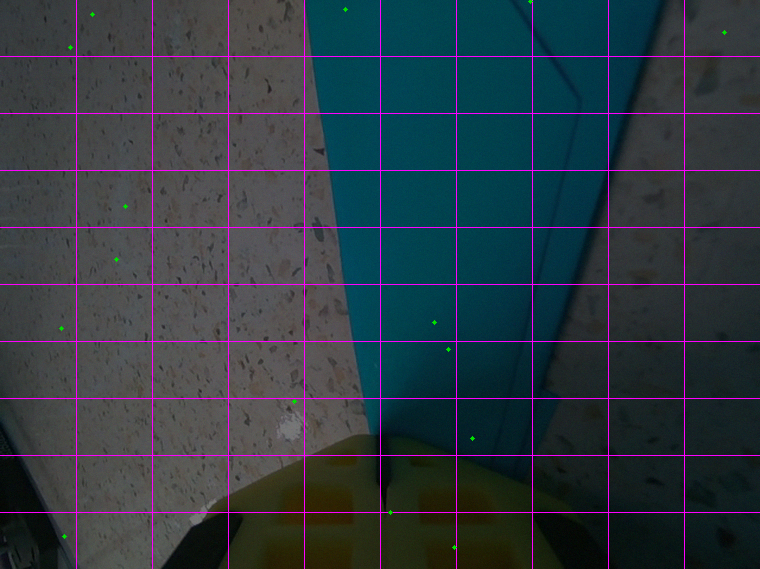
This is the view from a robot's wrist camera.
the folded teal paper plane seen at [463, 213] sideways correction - 1.1 centimetres right
